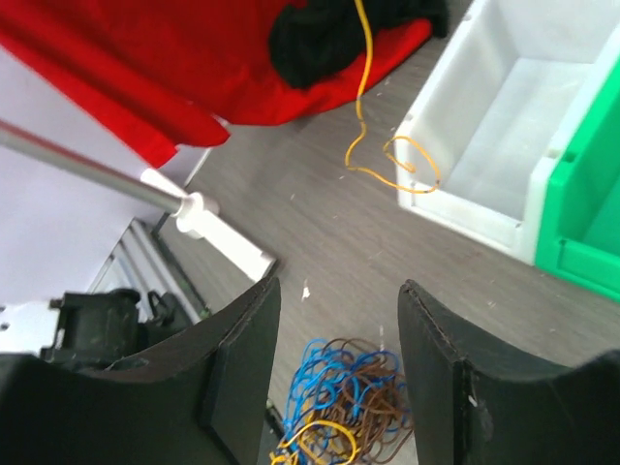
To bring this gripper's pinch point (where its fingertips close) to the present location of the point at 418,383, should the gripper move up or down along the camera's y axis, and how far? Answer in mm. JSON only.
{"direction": "down", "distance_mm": 18}

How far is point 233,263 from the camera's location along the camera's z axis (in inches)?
20.31

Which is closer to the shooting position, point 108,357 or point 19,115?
point 108,357

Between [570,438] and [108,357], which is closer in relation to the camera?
[570,438]

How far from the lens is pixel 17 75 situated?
561mm

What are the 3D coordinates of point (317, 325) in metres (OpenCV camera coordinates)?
(0.008, 0.088, 0.400)

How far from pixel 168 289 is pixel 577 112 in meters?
0.518

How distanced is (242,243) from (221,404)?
40.6cm

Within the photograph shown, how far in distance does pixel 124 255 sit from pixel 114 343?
32.7cm

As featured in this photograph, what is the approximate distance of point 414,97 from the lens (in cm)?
42.1

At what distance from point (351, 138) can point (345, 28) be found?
11.4cm

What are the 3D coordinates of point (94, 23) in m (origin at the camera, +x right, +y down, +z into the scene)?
(-0.178, -0.173, 0.363)

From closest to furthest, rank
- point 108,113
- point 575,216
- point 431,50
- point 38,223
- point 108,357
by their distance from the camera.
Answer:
point 575,216, point 108,113, point 108,357, point 431,50, point 38,223

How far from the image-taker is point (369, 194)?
415 mm

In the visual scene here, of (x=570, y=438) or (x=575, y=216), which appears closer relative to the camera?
(x=570, y=438)

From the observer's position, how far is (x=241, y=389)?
0.095 metres

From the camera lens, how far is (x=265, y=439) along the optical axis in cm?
39.2

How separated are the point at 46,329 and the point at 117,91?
0.713ft

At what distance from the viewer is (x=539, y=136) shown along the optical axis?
32.0 centimetres

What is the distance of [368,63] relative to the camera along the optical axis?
0.428m

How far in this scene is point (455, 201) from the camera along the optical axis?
0.973 feet

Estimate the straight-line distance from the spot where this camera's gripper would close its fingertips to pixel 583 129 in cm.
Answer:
18.1

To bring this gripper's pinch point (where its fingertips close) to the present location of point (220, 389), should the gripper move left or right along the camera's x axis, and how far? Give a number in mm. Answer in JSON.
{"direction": "left", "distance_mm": 26}

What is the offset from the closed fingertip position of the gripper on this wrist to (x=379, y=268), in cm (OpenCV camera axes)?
(5.4, 1.3, 22.7)

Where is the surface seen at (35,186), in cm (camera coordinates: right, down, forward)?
(-39.1, -6.6, 63.0)

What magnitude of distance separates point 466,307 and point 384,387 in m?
0.087

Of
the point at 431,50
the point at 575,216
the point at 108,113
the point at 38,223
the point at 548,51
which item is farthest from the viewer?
the point at 38,223
